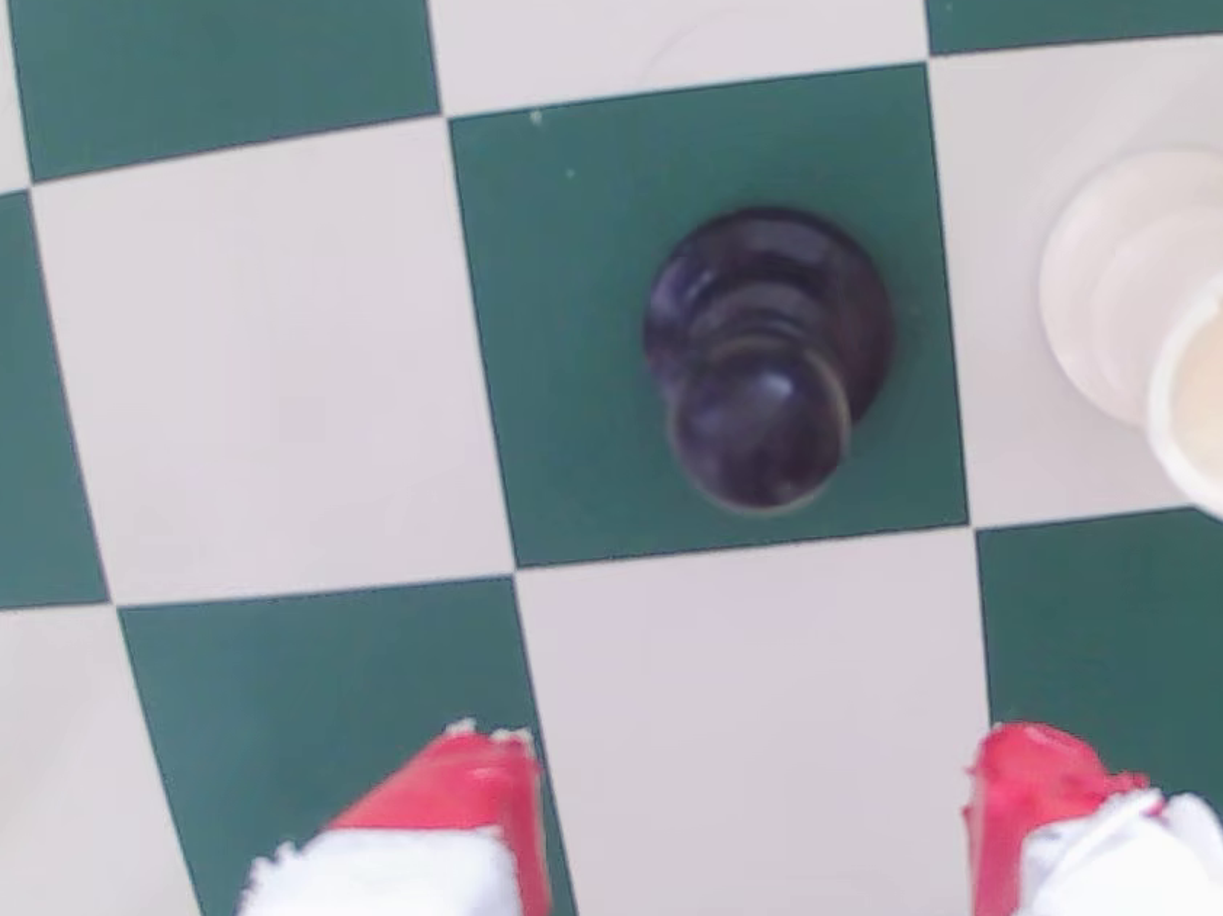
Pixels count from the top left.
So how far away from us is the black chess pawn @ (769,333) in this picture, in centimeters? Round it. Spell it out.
Twelve centimetres
